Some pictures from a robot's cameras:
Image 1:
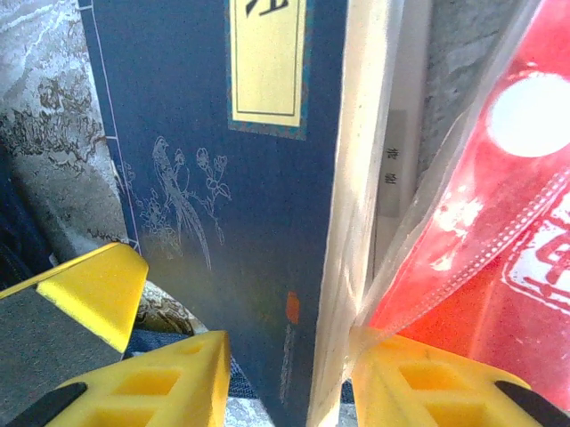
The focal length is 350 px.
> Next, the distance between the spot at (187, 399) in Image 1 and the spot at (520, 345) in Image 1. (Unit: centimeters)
8.0 cm or so.
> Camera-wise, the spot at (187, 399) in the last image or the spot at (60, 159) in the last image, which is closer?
Should be the spot at (187, 399) in the last image.
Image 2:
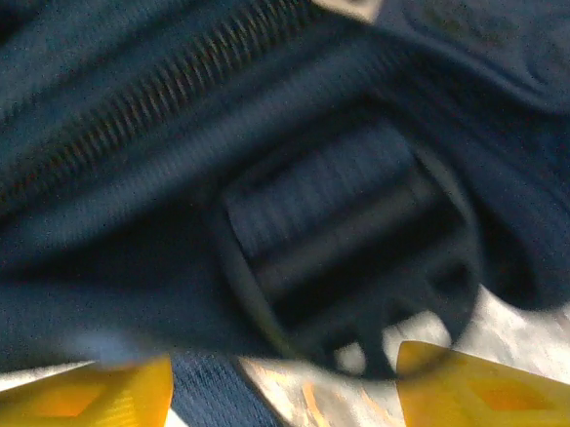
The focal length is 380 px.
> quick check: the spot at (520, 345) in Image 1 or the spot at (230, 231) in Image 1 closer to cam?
The spot at (520, 345) in Image 1, by the look of it.
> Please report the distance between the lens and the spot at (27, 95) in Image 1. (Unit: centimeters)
Maybe 19.3 cm.
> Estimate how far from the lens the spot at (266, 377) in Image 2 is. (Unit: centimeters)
Roughly 11.2 cm.
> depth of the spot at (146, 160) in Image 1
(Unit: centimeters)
Its depth is about 14.0 cm.
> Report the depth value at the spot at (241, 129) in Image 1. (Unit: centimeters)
I'd say 9.3 cm.
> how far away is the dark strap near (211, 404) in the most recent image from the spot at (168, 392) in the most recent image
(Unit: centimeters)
Around 2.5 cm, point to point.
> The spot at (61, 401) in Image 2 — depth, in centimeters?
Close to 7.1 cm.
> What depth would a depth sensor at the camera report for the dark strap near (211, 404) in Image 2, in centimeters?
Its depth is about 11.3 cm.
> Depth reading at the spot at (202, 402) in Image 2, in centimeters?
Roughly 11.3 cm.
